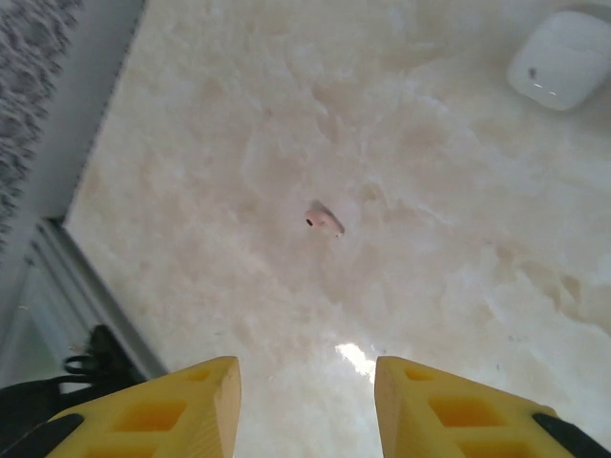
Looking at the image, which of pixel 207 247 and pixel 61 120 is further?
pixel 61 120

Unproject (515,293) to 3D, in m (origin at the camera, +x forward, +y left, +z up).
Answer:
(0.220, -0.123, -0.036)

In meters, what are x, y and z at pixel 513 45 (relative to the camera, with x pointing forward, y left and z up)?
(0.225, -0.126, 0.114)

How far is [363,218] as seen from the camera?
0.27 m

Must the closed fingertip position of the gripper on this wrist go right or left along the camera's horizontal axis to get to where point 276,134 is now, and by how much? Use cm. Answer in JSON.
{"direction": "left", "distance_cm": 2.6}

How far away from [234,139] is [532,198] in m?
0.25

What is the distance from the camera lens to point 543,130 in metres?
0.21

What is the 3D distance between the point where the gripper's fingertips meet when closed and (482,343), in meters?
0.17

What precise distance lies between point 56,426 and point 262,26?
1.148 feet

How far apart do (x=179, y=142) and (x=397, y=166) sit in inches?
9.36

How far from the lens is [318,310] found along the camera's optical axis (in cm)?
29.1

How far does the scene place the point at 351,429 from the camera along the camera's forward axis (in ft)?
0.89

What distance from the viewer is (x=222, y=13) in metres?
0.36

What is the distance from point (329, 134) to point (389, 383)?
0.24 meters

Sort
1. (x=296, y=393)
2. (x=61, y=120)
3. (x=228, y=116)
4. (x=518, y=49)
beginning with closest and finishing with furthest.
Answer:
(x=518, y=49), (x=296, y=393), (x=228, y=116), (x=61, y=120)

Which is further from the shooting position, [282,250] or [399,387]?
[282,250]

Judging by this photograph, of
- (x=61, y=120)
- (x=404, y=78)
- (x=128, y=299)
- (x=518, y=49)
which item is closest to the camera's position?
(x=518, y=49)

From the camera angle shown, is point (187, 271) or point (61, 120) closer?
point (187, 271)

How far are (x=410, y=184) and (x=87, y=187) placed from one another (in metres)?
0.42

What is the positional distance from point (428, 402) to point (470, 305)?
18.4 cm

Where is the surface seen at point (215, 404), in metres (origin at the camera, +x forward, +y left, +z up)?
(0.072, 0.017, -0.033)

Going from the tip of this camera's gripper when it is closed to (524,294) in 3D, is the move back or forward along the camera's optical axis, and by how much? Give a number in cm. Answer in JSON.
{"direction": "forward", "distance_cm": 12.4}

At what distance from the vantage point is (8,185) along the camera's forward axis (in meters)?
0.50

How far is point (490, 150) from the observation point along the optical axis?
0.23 meters

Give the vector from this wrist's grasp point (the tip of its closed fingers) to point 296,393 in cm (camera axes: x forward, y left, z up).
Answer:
(20.6, 0.8, -9.3)

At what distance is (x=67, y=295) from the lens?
0.50 m

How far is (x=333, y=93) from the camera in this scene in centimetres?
29.2
